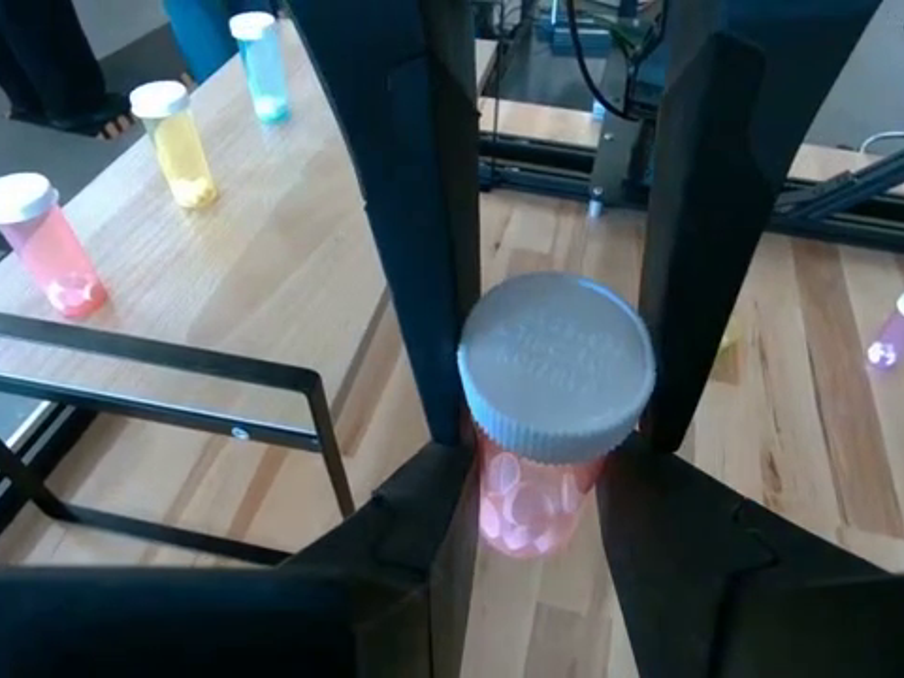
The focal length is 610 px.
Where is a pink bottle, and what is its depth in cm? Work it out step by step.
Position in the image: (17, 198)
Endpoints: (21, 262), (68, 225)
Apparent span = √((68 - 21)² + (262 - 225)²) = 60 px
Physical span ≈ 2.6 cm
Distance from the camera = focal length · physical span / apparent span = 610 · 2.6 / 60 = 26.4 cm
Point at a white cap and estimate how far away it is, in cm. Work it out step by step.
Position in the image: (556, 356)
Endpoints: (460, 368), (654, 368)
Apparent span = 654 - 460 = 194 px
Physical span ≈ 2.5 cm
Distance from the camera = focal length · physical span / apparent span = 610 · 2.5 / 194 = 7.9 cm
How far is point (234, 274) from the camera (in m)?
0.307
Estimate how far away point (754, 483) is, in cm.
40.3
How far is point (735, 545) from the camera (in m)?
0.064
